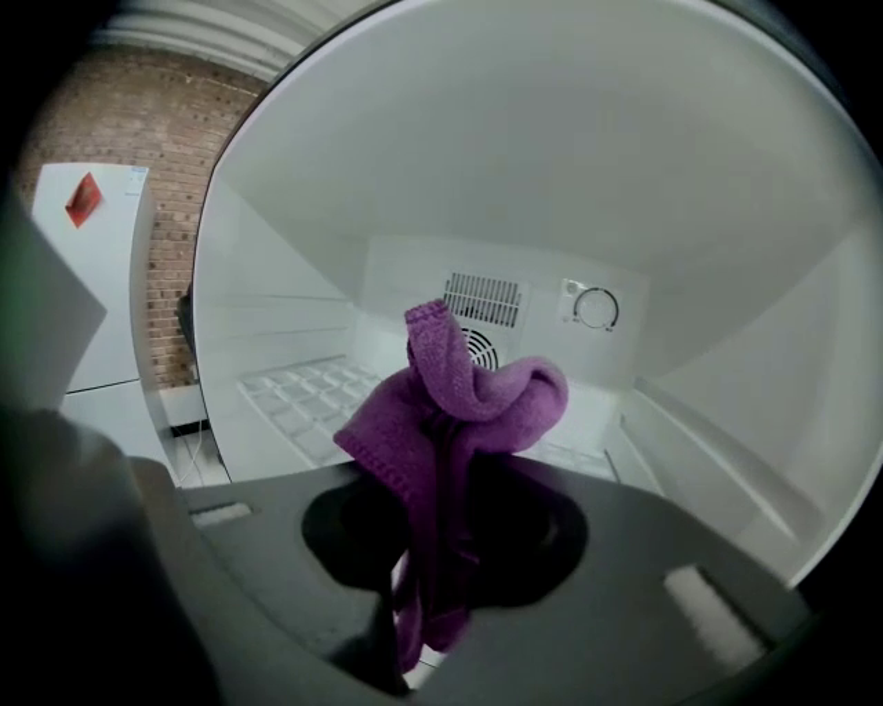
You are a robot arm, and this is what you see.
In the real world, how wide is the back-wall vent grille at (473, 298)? about 4.8cm
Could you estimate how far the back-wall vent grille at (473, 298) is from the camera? about 22.1cm
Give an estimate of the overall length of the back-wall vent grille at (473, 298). about 8.4cm
